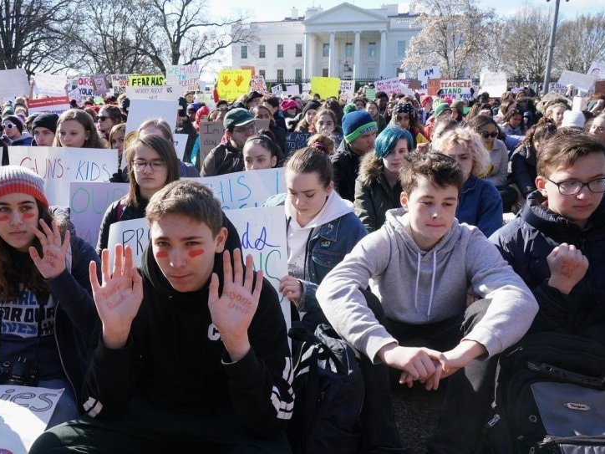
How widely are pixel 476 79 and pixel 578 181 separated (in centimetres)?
4400

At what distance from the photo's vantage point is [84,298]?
2.54m

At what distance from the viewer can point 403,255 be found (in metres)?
2.84

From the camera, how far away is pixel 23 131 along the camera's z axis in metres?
8.52

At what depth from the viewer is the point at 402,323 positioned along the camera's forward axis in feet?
9.51

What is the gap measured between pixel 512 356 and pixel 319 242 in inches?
52.4

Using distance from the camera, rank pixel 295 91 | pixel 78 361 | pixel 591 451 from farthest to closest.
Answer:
pixel 295 91 → pixel 78 361 → pixel 591 451

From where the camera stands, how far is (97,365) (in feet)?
6.94

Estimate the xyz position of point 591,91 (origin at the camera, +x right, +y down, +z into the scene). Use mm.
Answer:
(9629, -4515, 17984)

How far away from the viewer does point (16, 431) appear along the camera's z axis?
2219 mm

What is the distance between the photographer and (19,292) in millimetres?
2670

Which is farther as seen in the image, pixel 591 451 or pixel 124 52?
pixel 124 52

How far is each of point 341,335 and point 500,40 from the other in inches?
1985

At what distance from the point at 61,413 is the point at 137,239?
1.08 metres

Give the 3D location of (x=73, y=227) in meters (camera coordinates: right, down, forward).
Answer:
(-1.31, 0.00, 3.08)

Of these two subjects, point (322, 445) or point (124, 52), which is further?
point (124, 52)

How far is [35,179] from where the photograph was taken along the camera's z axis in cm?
274

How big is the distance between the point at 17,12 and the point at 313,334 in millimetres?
33324

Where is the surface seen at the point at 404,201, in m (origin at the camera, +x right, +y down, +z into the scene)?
(0.56, -0.14, 2.96)

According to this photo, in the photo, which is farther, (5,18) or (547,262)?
(5,18)

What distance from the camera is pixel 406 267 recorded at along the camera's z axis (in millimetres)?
2849

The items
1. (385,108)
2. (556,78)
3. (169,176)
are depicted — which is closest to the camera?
(169,176)

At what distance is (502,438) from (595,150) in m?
1.47
